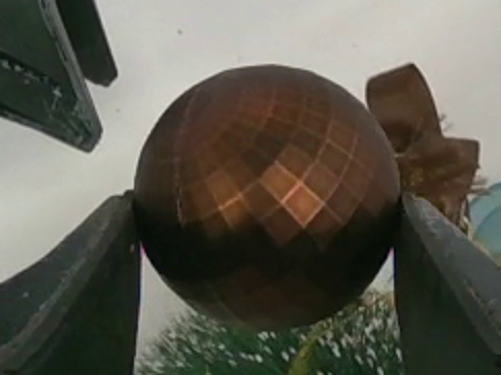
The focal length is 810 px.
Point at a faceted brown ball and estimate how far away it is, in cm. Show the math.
Location: (266, 196)
Edges: (245, 327), (288, 68)
Apparent size = √((288 − 245)² + (327 − 68)²) = 263 px
Physical size ≈ 4.5 cm
Distance = focal length × physical size ÷ apparent size = 810 × 4.5 ÷ 263 = 13.9 cm
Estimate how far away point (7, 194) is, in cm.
55.8
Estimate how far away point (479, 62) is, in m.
0.73
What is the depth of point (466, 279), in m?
0.10
